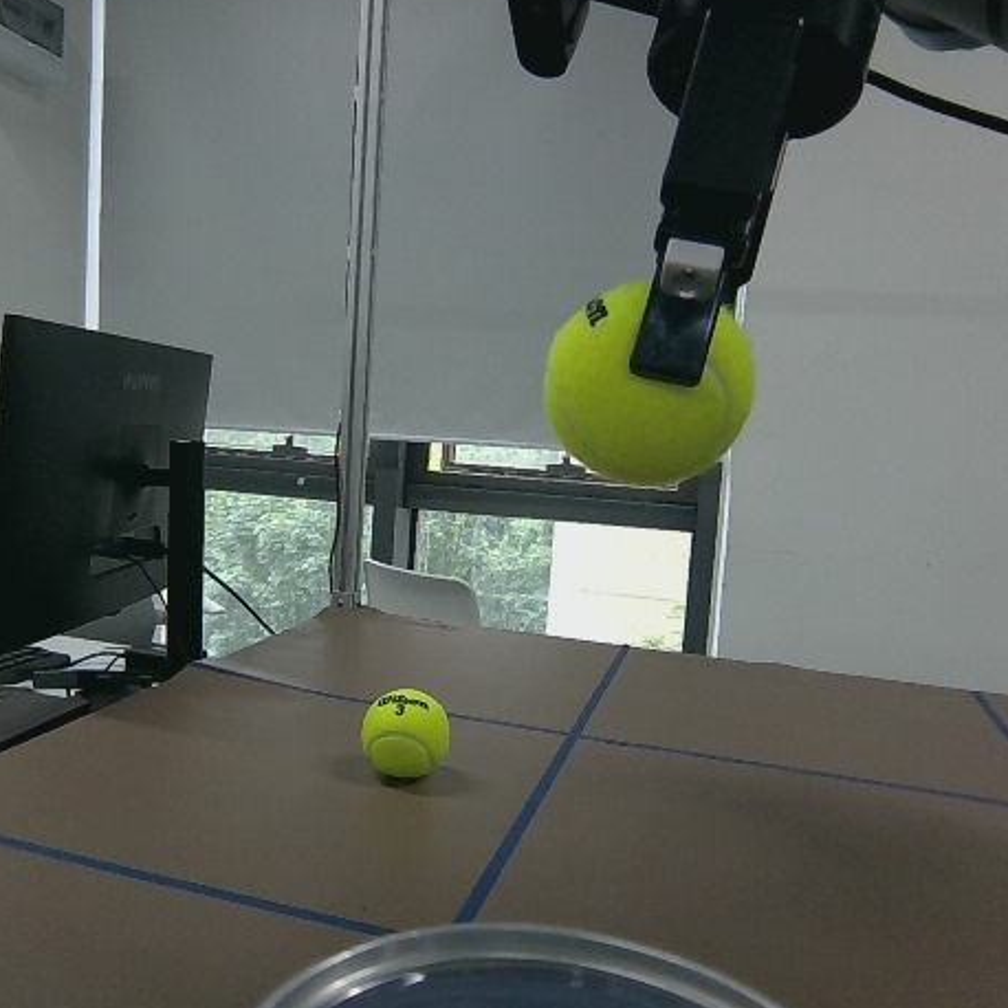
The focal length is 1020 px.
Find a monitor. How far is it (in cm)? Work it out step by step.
Location: (95, 494)
Opposite edges: (88, 620), (115, 336)
Size in the image = √((115 - 88)² + (620 - 336)²) = 285 px
Physical size ≈ 31.2 cm
Depth = focal length · physical size / size in the image = 1020 · 31.2 / 285 = 111.7 cm
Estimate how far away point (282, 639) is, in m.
1.209
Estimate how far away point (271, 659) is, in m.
1.115
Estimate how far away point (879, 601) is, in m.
2.291
